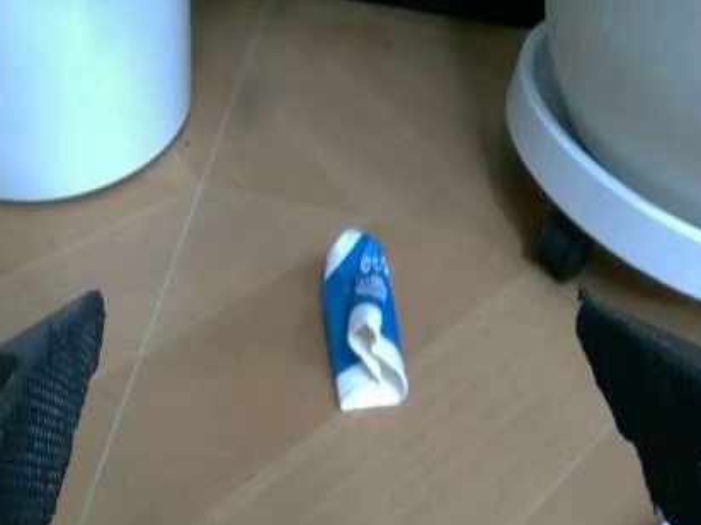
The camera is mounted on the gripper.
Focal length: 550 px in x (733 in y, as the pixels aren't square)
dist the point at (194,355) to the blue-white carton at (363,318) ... 0.164 meters.
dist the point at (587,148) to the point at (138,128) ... 0.488 meters.
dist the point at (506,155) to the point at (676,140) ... 0.262 meters.
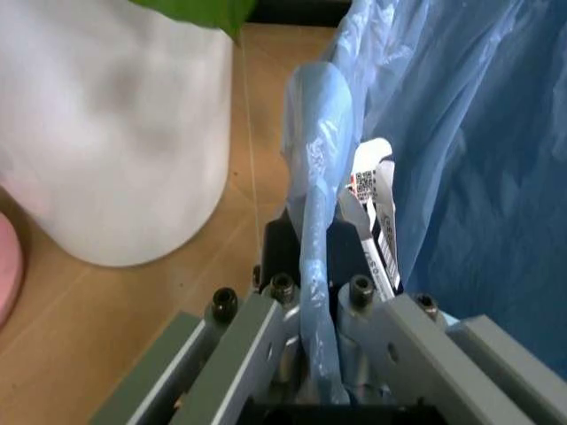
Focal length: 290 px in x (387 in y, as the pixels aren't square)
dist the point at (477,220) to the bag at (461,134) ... 0.052 meters.
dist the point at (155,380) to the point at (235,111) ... 0.613 meters.
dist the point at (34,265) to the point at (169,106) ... 0.343 meters.
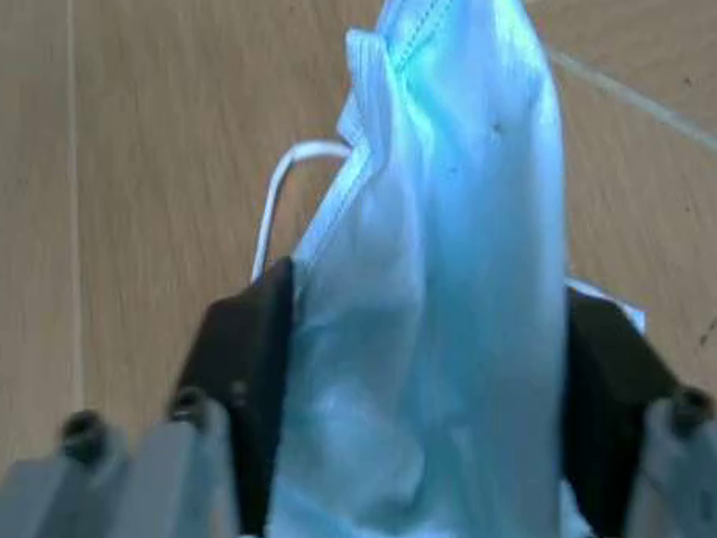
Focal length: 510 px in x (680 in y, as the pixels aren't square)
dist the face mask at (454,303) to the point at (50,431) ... 0.120 meters.
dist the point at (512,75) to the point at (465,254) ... 0.034 meters.
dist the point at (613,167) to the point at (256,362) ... 0.122 meters.
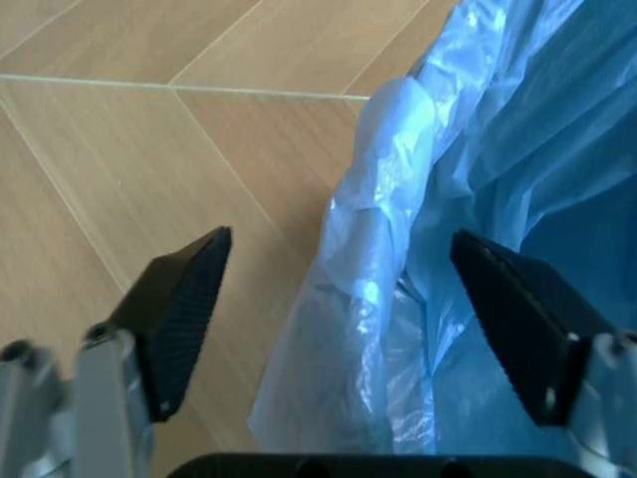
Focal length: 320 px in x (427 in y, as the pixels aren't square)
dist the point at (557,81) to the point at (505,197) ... 0.060 meters.
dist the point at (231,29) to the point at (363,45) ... 0.161 meters.
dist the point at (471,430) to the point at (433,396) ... 0.034 meters.
